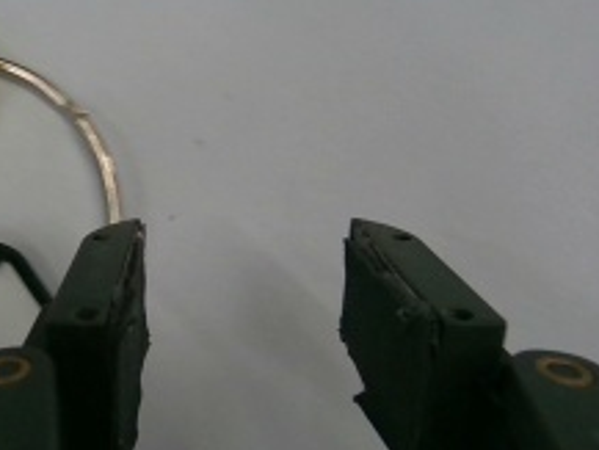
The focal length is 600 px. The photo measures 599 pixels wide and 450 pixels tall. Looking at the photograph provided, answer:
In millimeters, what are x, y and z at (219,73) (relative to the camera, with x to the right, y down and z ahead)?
(-20, -37, 147)

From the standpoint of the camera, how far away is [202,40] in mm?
148

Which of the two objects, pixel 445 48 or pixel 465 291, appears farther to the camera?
pixel 445 48

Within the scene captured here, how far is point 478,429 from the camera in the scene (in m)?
0.076

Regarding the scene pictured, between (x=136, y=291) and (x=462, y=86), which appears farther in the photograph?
(x=462, y=86)

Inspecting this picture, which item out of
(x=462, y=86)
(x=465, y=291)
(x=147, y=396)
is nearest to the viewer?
(x=465, y=291)

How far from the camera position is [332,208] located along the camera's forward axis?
0.145 m

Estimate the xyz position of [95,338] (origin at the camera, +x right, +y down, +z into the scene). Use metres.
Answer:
(-0.024, 0.013, 0.067)

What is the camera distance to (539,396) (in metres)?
0.068

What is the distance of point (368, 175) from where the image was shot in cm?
14.7

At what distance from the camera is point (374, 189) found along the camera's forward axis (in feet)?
0.481

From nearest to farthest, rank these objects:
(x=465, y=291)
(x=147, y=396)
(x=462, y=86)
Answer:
(x=465, y=291)
(x=147, y=396)
(x=462, y=86)

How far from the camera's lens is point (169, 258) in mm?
138

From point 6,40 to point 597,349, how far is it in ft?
0.518

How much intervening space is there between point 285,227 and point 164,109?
0.041 metres

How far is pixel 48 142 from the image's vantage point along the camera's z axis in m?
0.139

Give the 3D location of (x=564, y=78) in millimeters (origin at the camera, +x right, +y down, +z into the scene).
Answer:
(62, -35, 157)

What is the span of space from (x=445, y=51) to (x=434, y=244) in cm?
4.8

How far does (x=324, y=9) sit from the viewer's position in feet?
0.502

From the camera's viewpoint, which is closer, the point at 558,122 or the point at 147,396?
the point at 147,396

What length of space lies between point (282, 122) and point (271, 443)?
2.93 inches

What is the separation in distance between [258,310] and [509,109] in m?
0.077

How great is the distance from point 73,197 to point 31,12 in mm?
50
